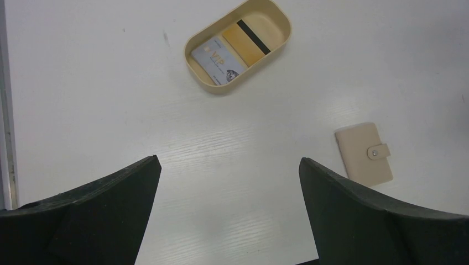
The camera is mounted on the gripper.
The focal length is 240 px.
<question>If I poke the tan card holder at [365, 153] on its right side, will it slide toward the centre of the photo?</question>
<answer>yes</answer>
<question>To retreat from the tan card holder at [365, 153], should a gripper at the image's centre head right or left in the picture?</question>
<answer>left</answer>
